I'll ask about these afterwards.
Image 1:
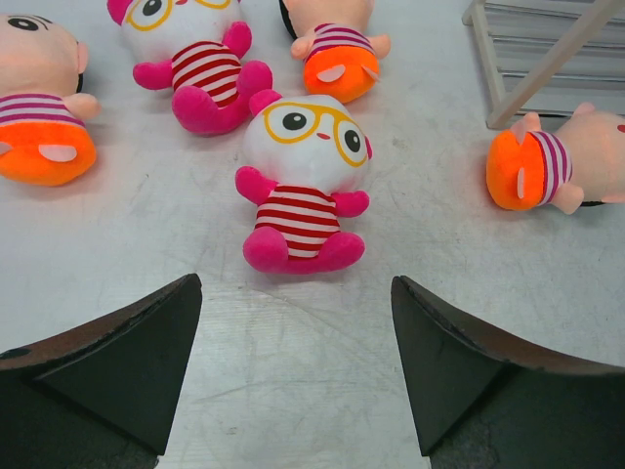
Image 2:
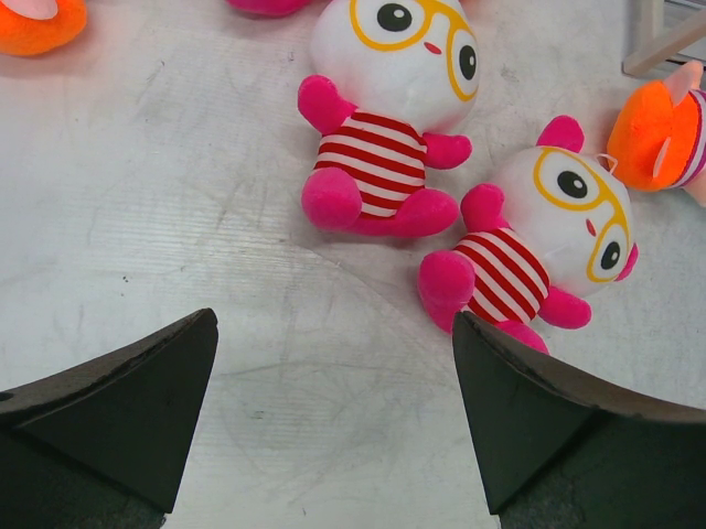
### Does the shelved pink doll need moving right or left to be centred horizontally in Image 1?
Right.

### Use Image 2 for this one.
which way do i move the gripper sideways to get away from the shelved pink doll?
Left.

